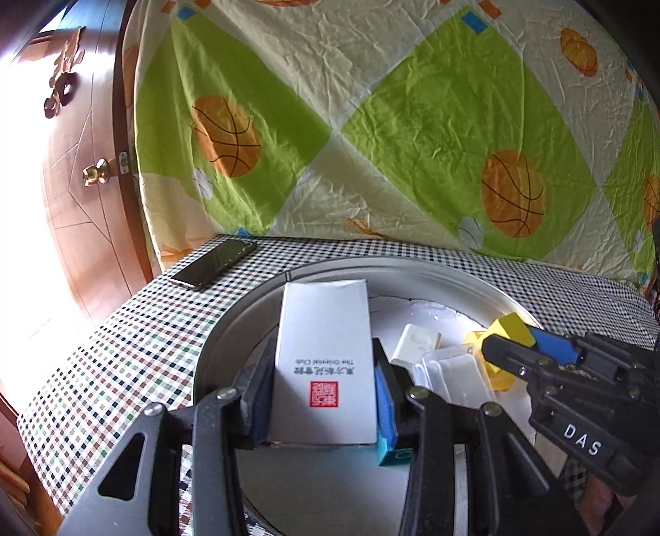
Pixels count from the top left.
Looking at the picture, what's the actual width of the grey rectangular box near (326, 355) in centimeters? Answer in JSON. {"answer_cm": 4.0}
Tell me the distance between the phone near (215, 264) and the round metal tray near (231, 326). Answer in centimeters. Answer in JSON. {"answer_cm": 22.4}
Give me the depth of the yellow block near (510, 328). Answer in centimeters. Answer in JSON. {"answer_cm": 12.4}
